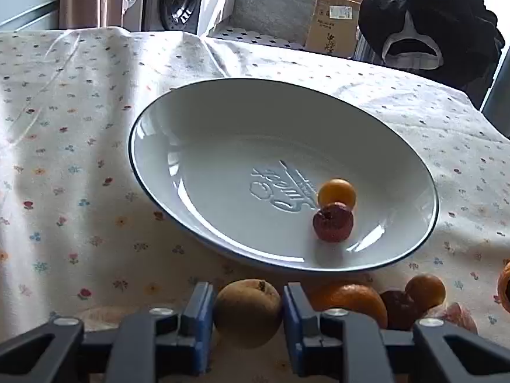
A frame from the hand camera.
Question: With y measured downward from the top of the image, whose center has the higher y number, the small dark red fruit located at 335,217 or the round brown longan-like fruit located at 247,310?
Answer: the round brown longan-like fruit

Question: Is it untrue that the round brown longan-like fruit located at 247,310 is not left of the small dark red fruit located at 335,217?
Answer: yes

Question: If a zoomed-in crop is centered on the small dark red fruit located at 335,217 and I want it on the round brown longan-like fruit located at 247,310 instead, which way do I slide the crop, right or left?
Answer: left

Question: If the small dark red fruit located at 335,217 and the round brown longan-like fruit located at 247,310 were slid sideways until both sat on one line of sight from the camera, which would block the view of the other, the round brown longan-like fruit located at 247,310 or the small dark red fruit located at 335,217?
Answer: the round brown longan-like fruit

